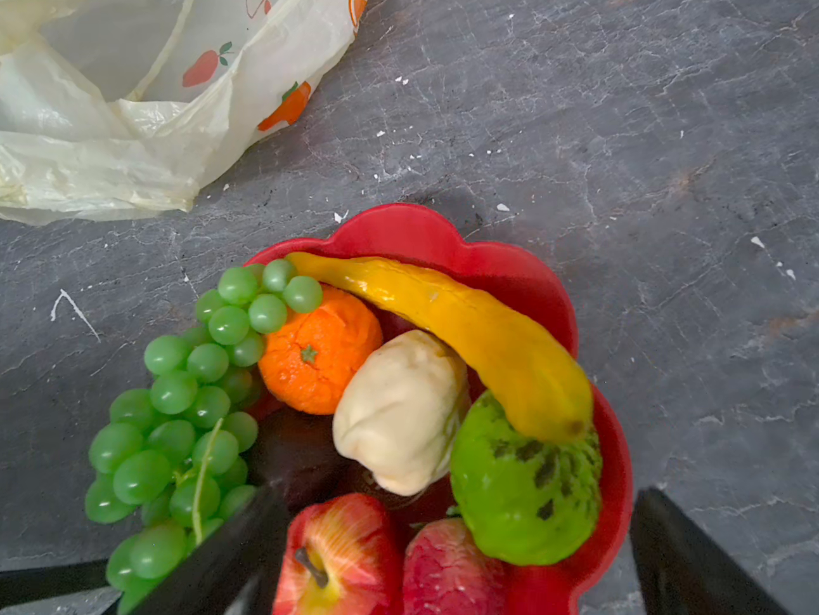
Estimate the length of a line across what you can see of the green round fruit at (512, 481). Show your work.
Real size ~ 5.7 cm
Edges: (451, 460), (599, 512)
Size in pixels = sqrt((599 - 451)**2 + (512 - 460)**2) = 157 px
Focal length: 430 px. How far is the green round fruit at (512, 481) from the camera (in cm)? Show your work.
Depth = focal length * real size / size in pixels = 430 * 5.7 / 157 = 15.6 cm
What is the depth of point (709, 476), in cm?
22.6
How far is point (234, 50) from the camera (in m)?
0.424
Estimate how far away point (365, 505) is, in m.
0.192
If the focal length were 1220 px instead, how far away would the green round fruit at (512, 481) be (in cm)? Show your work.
Depth = focal length * real size / size in pixels = 1220 * 5.7 / 157 = 44.3 cm
